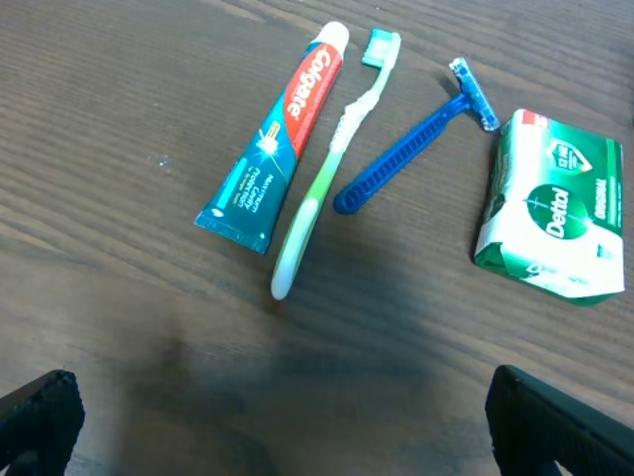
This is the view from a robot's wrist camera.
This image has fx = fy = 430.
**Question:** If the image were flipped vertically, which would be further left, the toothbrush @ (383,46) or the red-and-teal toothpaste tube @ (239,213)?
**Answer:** the red-and-teal toothpaste tube

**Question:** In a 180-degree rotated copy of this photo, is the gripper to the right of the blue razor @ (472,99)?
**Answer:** yes

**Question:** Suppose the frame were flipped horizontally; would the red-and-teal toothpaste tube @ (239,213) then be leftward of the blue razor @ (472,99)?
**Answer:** no

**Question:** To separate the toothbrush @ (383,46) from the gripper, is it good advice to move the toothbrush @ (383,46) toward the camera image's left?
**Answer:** no

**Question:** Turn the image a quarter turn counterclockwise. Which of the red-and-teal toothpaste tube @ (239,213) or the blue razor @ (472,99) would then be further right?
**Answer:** the red-and-teal toothpaste tube

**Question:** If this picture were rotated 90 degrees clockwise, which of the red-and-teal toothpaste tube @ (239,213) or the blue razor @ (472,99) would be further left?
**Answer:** the red-and-teal toothpaste tube

